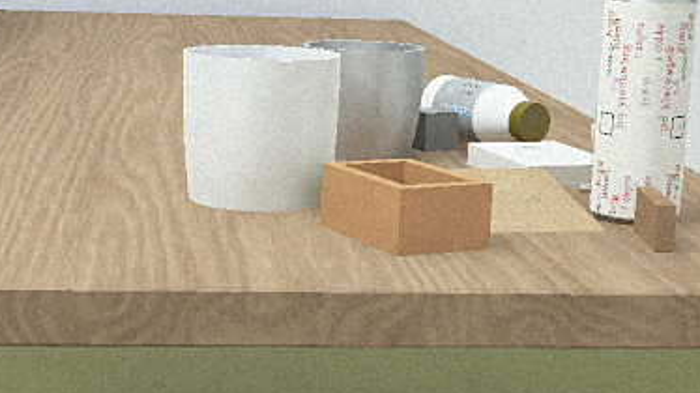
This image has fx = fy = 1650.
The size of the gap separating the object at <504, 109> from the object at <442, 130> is 0.5 inches.
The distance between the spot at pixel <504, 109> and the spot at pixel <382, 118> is 4.5 inches.
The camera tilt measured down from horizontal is 10°.
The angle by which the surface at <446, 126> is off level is 90°.
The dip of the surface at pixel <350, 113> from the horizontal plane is 84°.
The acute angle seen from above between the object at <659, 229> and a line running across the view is 88°.
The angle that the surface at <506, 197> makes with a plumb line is 79°.
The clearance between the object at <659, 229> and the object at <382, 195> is 3.6 inches.
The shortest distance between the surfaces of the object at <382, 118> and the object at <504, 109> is 2.1 inches.
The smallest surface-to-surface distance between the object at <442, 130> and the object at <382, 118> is 0.4 inches.
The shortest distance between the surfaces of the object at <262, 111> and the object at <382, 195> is 1.7 inches.
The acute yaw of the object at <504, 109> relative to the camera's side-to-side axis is 55°.
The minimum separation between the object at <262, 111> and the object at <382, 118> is 4.6 inches.
